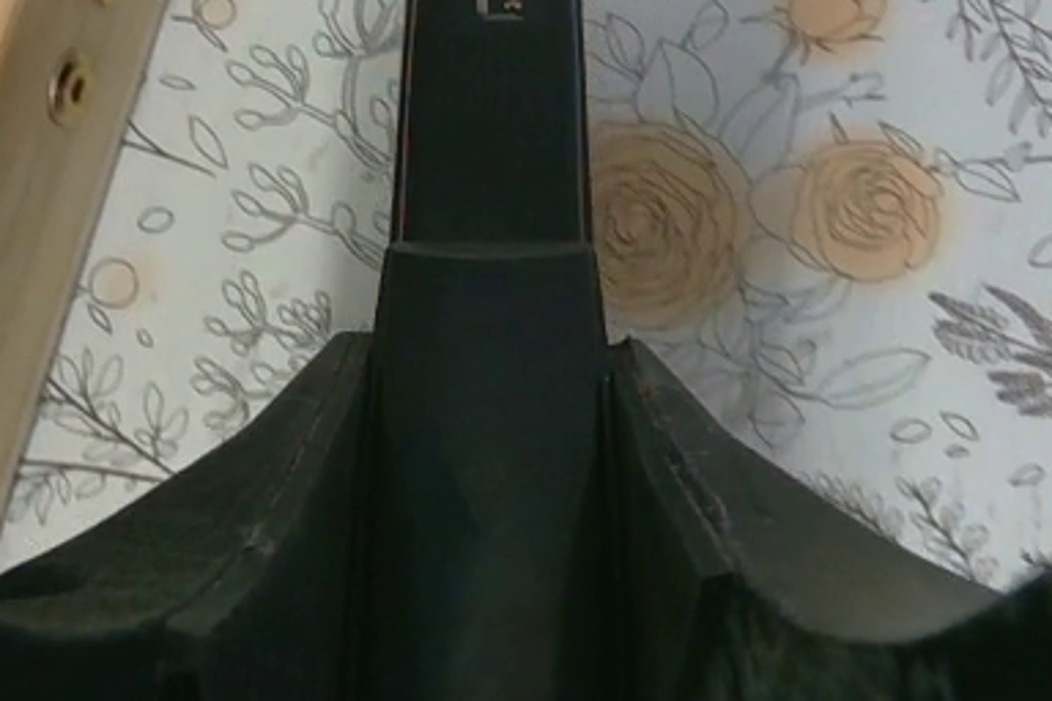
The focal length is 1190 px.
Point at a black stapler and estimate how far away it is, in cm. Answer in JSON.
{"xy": [497, 113], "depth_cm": 15.3}
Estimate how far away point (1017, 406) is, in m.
0.209
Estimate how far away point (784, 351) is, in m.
0.211
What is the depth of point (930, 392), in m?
0.209
